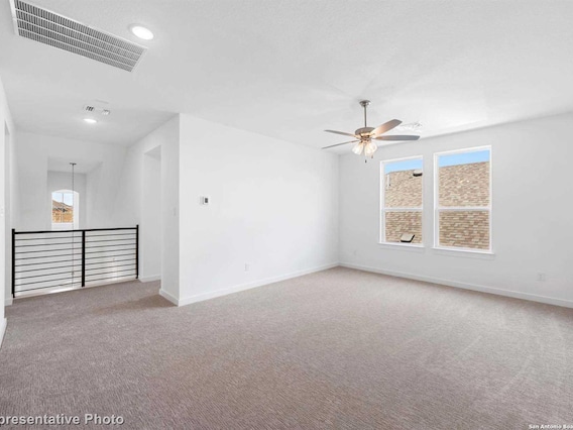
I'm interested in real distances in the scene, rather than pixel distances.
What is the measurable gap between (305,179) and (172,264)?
309 cm

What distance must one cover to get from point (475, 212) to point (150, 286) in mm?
5709

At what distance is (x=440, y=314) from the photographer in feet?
11.7

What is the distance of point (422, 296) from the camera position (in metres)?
4.30

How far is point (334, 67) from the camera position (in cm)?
267

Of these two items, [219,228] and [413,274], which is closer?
[219,228]

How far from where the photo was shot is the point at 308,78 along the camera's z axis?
2.91 metres

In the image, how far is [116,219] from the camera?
6.56 meters

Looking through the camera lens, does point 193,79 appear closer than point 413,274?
Yes

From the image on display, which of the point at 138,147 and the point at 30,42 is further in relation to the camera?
the point at 138,147

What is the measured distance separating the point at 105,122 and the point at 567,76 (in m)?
5.84

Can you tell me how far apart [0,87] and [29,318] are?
2609 millimetres

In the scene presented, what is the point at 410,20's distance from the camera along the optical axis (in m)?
2.01

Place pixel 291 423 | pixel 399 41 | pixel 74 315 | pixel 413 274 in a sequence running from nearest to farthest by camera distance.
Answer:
pixel 291 423 < pixel 399 41 < pixel 74 315 < pixel 413 274

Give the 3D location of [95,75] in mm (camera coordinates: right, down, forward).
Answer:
(-1916, -1402, 2893)

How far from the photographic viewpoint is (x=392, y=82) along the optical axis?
297 centimetres

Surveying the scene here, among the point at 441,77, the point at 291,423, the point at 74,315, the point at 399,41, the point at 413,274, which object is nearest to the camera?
the point at 291,423

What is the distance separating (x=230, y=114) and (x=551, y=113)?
446 centimetres

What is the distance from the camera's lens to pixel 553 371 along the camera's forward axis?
2249mm

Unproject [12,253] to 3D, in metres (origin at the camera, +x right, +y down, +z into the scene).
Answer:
(-3.94, 0.56, 4.18)

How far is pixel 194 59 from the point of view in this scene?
2570 millimetres

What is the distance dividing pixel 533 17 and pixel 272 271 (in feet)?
15.0

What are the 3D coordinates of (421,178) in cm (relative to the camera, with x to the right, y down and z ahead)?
(257, -70, 536)
